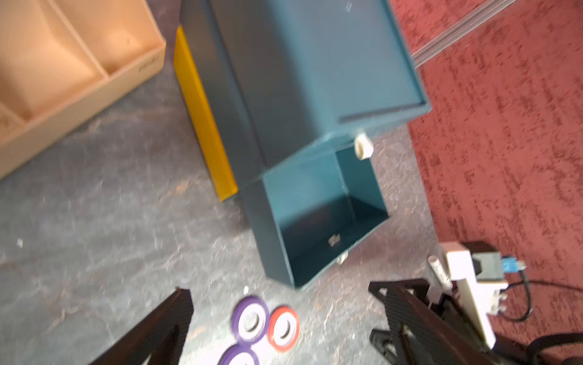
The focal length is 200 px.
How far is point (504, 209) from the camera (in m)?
0.573
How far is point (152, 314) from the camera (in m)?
0.076
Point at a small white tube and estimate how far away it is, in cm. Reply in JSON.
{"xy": [434, 261], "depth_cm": 57.4}
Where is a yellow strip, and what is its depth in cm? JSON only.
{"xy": [187, 74], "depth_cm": 25.6}
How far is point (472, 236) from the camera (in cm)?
63.1
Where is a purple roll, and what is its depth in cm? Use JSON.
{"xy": [252, 307], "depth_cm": 28.6}
